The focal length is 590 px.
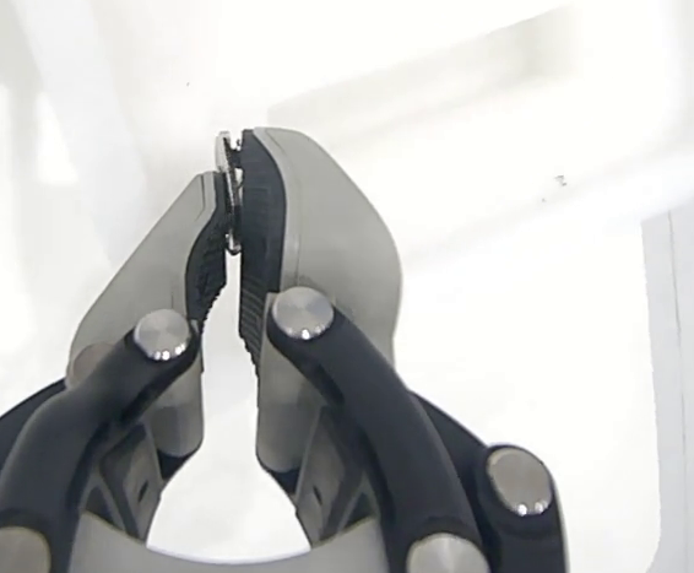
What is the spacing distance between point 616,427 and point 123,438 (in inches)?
11.43

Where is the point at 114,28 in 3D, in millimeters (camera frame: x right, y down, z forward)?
(-63, -68, 142)

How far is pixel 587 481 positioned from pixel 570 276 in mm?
117

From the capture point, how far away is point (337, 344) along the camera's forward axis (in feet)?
0.28

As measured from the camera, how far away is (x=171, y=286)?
0.09 meters

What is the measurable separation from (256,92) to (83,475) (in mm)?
123

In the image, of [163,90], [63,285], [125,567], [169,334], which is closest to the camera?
[125,567]

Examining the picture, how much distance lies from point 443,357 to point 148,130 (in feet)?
0.50

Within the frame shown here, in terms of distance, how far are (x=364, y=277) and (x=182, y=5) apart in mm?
100

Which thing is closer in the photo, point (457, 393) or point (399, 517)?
point (399, 517)

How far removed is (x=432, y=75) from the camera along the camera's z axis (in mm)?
188

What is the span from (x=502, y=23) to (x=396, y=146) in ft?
0.18

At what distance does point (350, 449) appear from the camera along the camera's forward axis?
0.258 ft

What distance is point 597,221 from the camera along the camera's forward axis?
0.22 meters

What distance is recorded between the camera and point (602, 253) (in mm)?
267

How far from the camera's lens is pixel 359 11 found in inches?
6.74

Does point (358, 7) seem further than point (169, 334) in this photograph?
Yes

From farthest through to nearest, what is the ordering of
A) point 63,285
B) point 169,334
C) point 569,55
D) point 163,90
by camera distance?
point 569,55 → point 63,285 → point 163,90 → point 169,334

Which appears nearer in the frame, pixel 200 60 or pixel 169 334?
pixel 169 334

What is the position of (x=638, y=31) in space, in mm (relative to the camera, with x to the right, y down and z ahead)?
(99, -85, 202)

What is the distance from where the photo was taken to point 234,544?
0.809 ft

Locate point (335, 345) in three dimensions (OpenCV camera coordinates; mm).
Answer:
(-3, 8, 84)

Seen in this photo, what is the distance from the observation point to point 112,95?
0.482 ft
